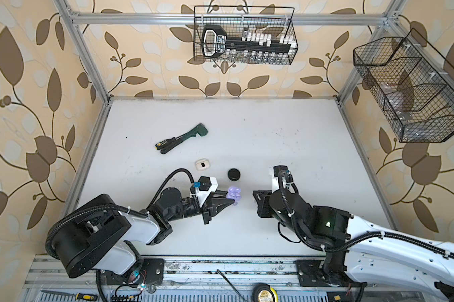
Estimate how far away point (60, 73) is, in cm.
90.6
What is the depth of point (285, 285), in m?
0.736
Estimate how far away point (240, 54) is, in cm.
87.9
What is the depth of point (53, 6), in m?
0.884
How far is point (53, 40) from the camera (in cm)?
88.9
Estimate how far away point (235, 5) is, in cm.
90.7
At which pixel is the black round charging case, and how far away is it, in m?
(233, 174), 0.950 m
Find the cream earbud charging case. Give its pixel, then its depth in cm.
(203, 164), 96.5 cm
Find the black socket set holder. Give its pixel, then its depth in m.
(216, 43), 0.856 m
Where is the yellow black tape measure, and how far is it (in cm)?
(265, 299), 68.1 cm
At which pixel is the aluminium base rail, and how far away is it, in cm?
(161, 282), 73.0 cm
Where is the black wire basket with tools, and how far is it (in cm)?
(246, 35), 82.3 cm
